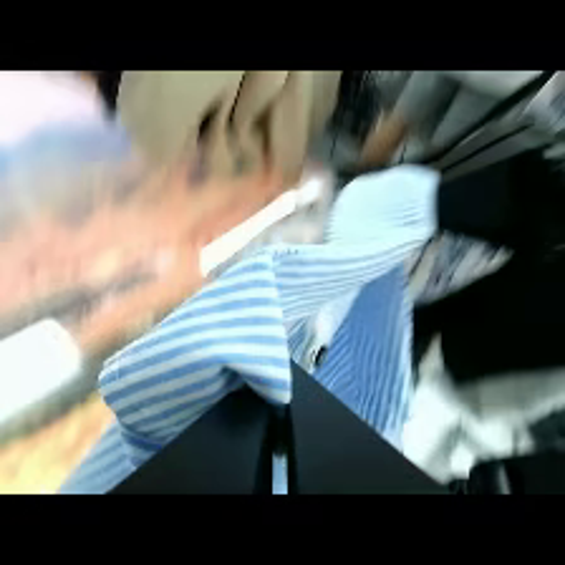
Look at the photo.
Does pixel (46, 205) fall at a range of less than 170 centimeters from the camera?
[A] Yes [B] No

A

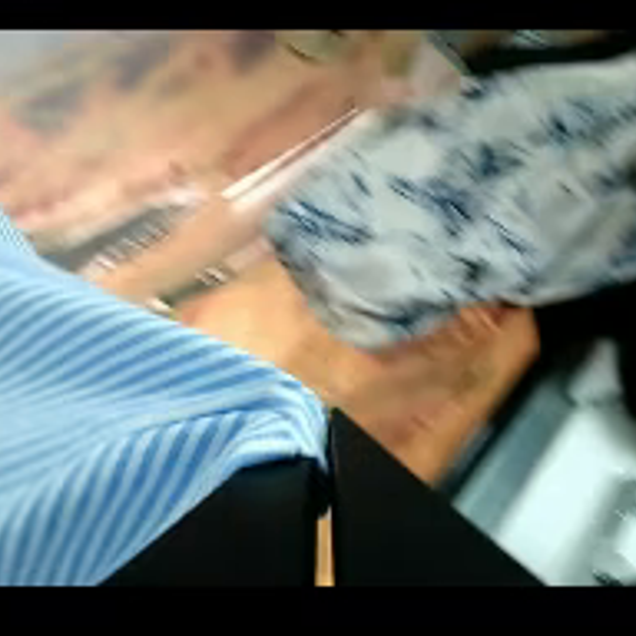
Does pixel (452, 309) fall at a range of less than 30 centimeters from the camera?
[A] No [B] Yes

A

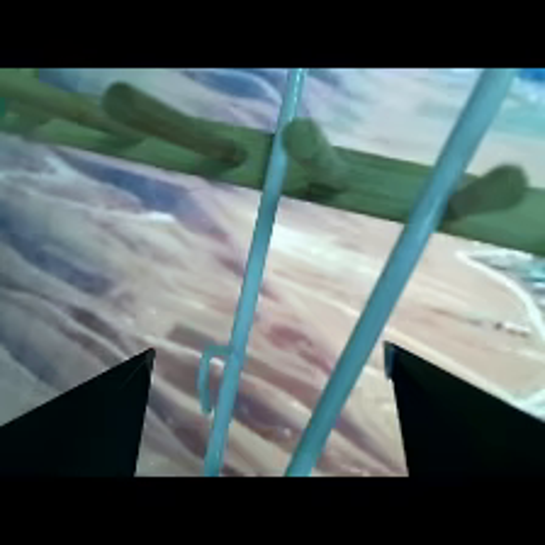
Does pixel (122, 356) fall at a range of less than 29 centimeters from the camera?
[A] No [B] Yes

B

